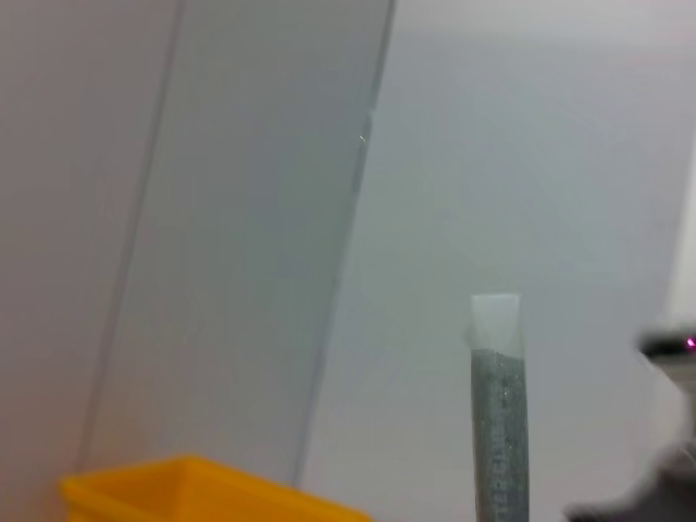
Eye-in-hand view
> depth from camera for point (413, 425)
around 85.4 cm
> What's the depth of point (197, 322) in this frame?
around 62.5 cm
> Compare the depth of point (24, 48) and point (345, 131); which is closer to the camera?
point (24, 48)
